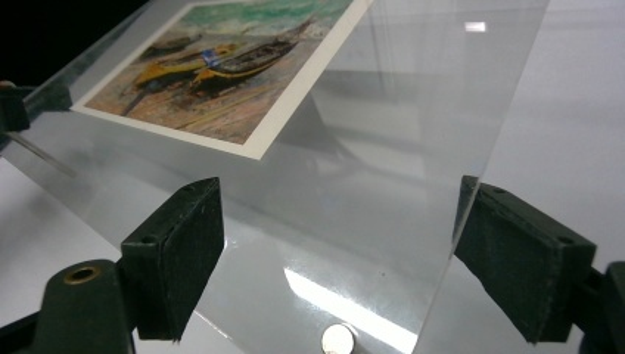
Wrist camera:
<question>What's farther from the viewpoint: the point at (587, 173) or the point at (72, 235)?
A. the point at (72, 235)
B. the point at (587, 173)</question>
<answer>A.</answer>
<question>Report the point-to-point distance between the point at (70, 258) and the point at (105, 294).
A. 22 inches
B. 10 inches</question>
<answer>B.</answer>
<question>please estimate depth for the point at (105, 294)
A. 6 inches
B. 10 inches
C. 4 inches
D. 2 inches</question>
<answer>D.</answer>
<question>Which object, the point at (557, 112) or the point at (70, 258), has more distance to the camera?
A. the point at (70, 258)
B. the point at (557, 112)</question>
<answer>A.</answer>
<question>Of the point at (487, 298) and the point at (553, 134), which has the smaller depth?
A. the point at (487, 298)
B. the point at (553, 134)</question>
<answer>A.</answer>
